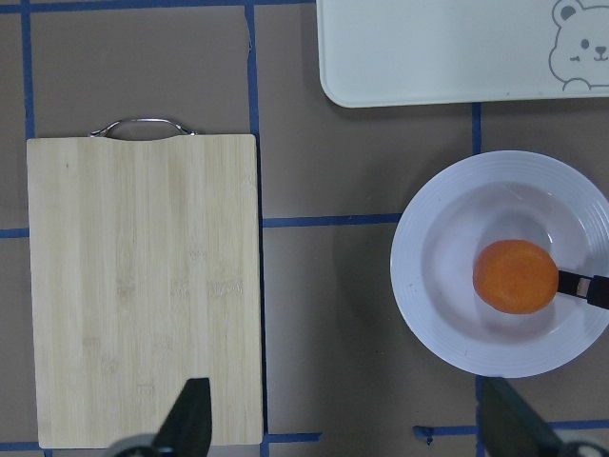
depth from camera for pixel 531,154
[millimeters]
451 millimeters
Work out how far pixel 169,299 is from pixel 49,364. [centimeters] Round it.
15 centimeters
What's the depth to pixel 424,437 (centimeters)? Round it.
49 centimeters
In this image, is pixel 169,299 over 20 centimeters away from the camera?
Yes
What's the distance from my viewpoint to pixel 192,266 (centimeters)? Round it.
47 centimeters
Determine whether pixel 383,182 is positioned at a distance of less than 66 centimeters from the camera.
Yes
